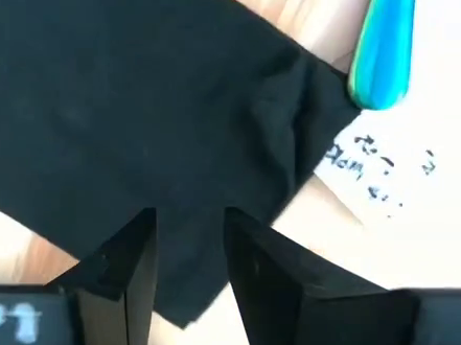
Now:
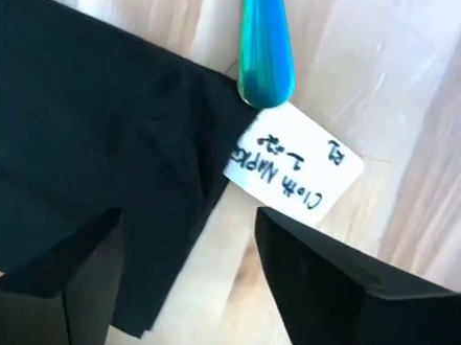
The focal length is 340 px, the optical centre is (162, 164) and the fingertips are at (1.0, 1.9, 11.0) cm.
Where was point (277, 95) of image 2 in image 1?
[385, 99]
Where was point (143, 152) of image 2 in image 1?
[235, 133]
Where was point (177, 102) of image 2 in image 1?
[283, 87]
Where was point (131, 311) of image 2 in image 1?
[182, 298]
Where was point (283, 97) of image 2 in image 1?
[390, 102]
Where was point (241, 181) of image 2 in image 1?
[327, 178]
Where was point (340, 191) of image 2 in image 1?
[422, 204]
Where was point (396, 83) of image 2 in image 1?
out of view
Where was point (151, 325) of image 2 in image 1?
[198, 315]
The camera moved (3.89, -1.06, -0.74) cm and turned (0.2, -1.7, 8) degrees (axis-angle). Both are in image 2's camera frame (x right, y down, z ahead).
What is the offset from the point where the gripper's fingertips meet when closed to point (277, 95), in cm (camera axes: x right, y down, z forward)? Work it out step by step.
Same point in image 1: (385, 99)
Lens distortion: small
Without the rotation = (385, 99) rotated by (-0.2, 1.7, -8) degrees = (388, 67)
Parallax in x = 388 - 277 = 111 px
Pixels from centre = 388 - 162 = 226 px
Depth = (focal length * move right - pixels from centre * move ahead) / parallax = (340 * 3.89 - 226 * (-0.74)) / 111 = (1322.6 - (-167.24)) / 111 = 1489.84 / 111 = 13.4 cm
Right of the camera = (x - centre x) * depth / focal length = (277 - 162) * 13.4 / 340 = 4.5 cm
Down from the camera = (y - centre y) * depth / focal length = (95 - 164) * 13.4 / 340 = -2.7 cm
Offset = (right, down, depth) - fingertips = (4.5, -2.7, 13.4) - (1.0, 1.9, 11.0) = (3.5, -4.6, 2.4) cm
Between the fingers? no
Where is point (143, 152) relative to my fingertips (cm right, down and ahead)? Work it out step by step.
Same point in image 1: (235, 133)
Lens distortion: small
Without the rotation = (235, 133) rotated by (-0.2, 1.7, -8) degrees = (241, 123)
Parallax in x = 241 - 143 = 98 px
Pixels from centre = 241 - 162 = 79 px
Depth = (focal length * move right - pixels from centre * move ahead) / parallax = (340 * 3.89 - 79 * (-0.74)) / 98 = (1322.6 - (-58.46)) / 98 = 1381.06 / 98 = 14.1 cm
Right of the camera = (x - centre x) * depth / focal length = (143 - 162) * 14.1 / 340 = -0.8 cm
Down from the camera = (y - centre y) * depth / focal length = (152 - 164) * 14.1 / 340 = -0.5 cm
Offset = (right, down, depth) - fingertips = (-0.8, -0.5, 14.1) - (1.0, 1.9, 11.0) = (-1.8, -2.4, 3.1) cm
Between the fingers? no
